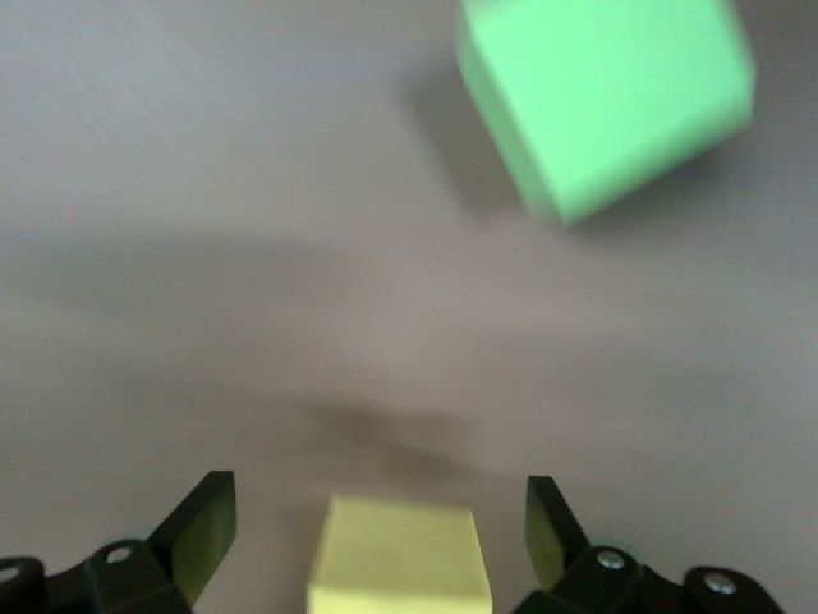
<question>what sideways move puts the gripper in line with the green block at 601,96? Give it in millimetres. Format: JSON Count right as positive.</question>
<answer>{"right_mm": 61}</answer>
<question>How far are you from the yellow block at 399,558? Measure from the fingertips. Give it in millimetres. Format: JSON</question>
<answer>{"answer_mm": 35}</answer>
